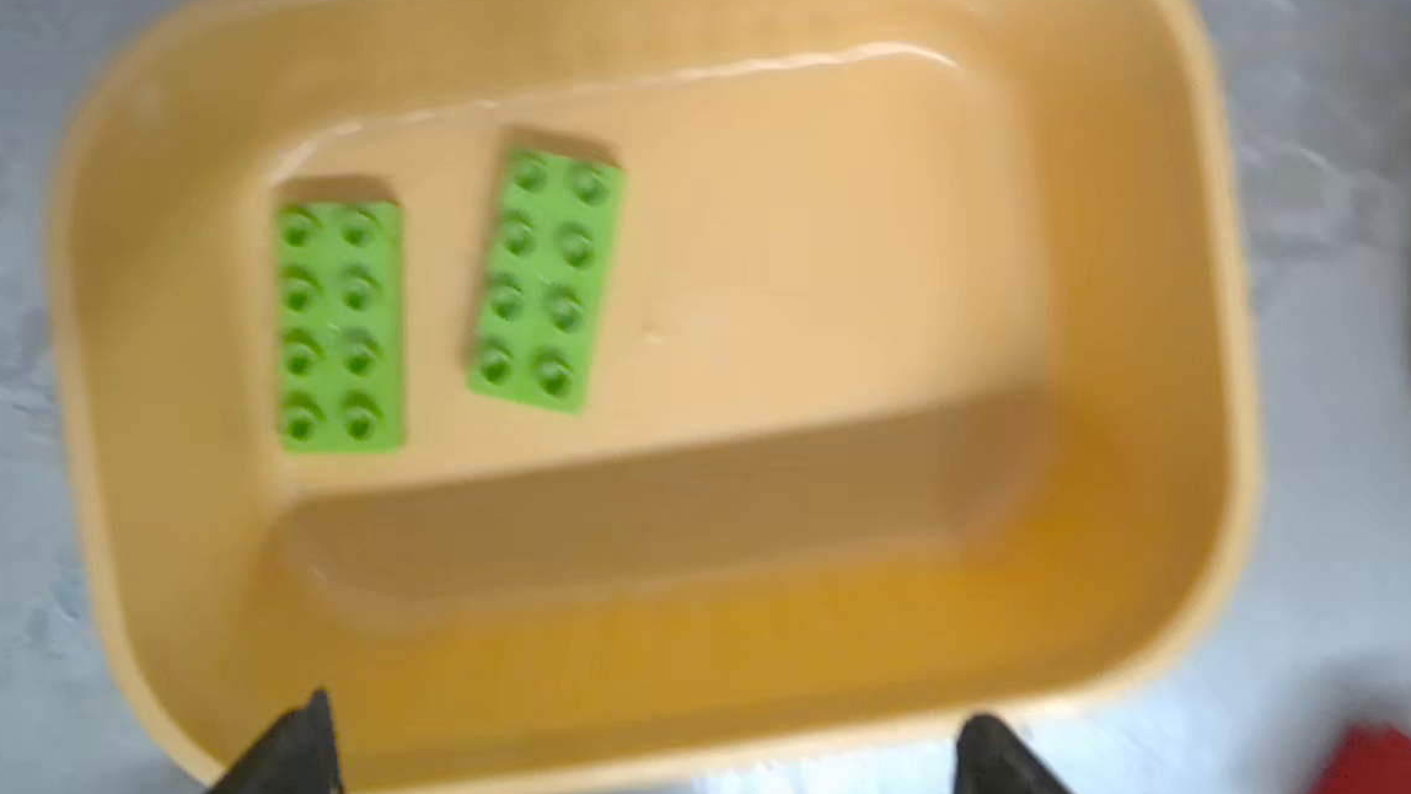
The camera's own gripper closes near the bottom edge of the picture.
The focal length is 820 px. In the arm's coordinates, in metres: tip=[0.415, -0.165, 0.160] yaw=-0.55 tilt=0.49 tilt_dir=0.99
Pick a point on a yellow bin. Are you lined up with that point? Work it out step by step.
Yellow bin: pixel (1173, 343)
Going straight down, the gripper lands at: (650, 495)
Error right in the picture ≈ 0.120 m
Error up in the picture ≈ 0.041 m
Picture right, in the arm's axes = (cos(yaw), sin(yaw)) = (cos(-0.55), sin(-0.55)) = (0.853, -0.523)
Picture up, in the arm's axes = (-sin(yaw), cos(yaw)) = (0.523, 0.853)
Move = error right × picture right + error up × picture up = 0.120 × (0.853, -0.523) + 0.041 × (0.523, 0.853) = (0.124, -0.028) m
Target = tip + move = (0.415, -0.165) + (0.124, -0.028) = (0.539, -0.193) m
Length of the move = √(0.124² + (-0.028)²) = 0.127 m
Lined up (within 0.02 m)? 0.127 ≥ 0.02, so no
